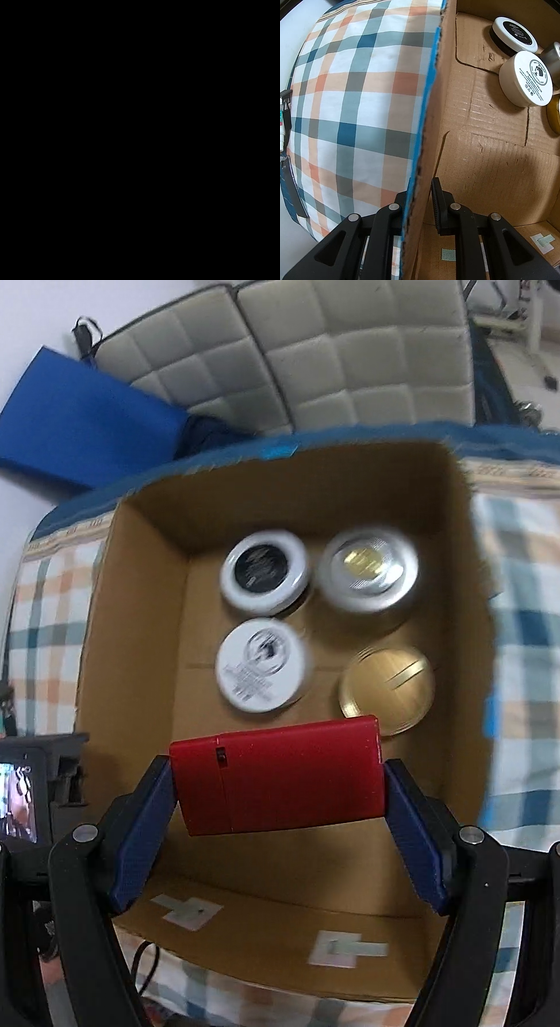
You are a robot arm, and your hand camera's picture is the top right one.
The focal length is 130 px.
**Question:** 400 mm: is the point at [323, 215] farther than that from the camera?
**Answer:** No

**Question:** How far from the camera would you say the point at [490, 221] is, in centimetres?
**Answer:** About 5.9 cm

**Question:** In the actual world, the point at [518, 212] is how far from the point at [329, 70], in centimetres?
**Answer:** About 36.7 cm

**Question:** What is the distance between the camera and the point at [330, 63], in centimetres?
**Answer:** About 15.6 cm

